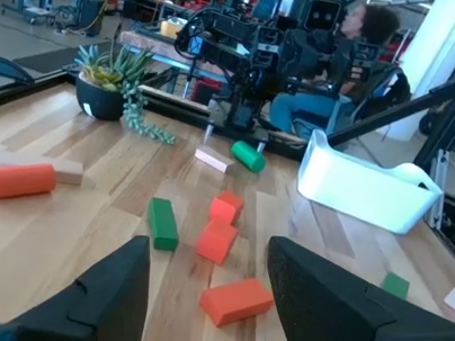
> Reading the scene right to left like a line of text, which comes first, the green cube @ (161, 217) or the red block @ (237, 301)?
the red block
> If the green cube @ (161, 217) were turned to face away from the red block @ (237, 301), which way would it face in the image, left or right?
left
